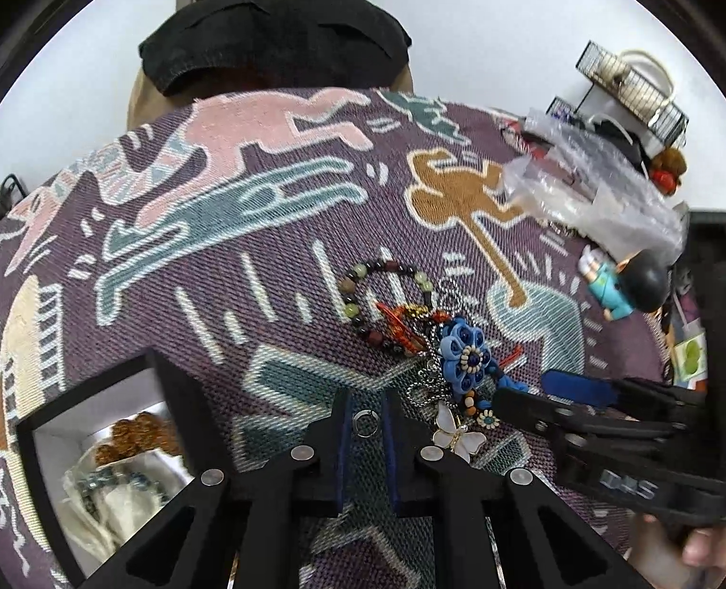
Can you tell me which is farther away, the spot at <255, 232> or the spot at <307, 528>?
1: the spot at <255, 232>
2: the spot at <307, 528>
1
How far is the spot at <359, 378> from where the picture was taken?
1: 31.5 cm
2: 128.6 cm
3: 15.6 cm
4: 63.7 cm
3
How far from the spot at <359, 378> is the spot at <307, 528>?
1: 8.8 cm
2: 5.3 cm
1
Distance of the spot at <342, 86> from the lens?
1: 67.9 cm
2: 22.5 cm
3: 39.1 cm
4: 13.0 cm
3
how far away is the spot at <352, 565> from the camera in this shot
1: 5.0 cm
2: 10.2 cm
2
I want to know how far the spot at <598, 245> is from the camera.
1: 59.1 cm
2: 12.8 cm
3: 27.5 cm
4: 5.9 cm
3
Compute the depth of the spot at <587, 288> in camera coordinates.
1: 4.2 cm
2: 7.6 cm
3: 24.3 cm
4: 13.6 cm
3
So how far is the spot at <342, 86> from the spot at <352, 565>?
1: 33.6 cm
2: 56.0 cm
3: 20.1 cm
2
